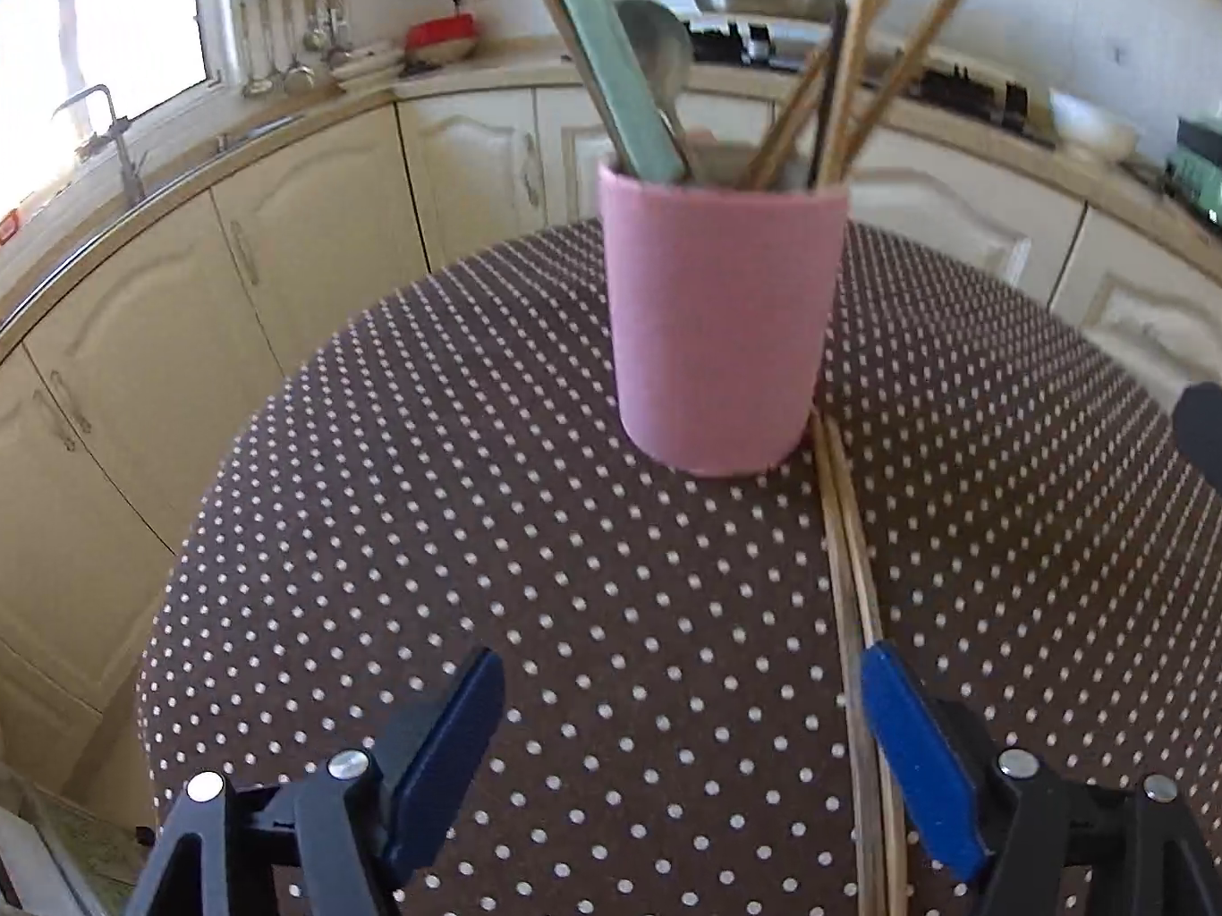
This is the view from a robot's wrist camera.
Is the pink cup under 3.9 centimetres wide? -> No.
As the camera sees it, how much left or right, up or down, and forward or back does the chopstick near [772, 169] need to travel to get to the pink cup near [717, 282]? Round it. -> 2 centimetres to the left; 5 centimetres down; 1 centimetre back.
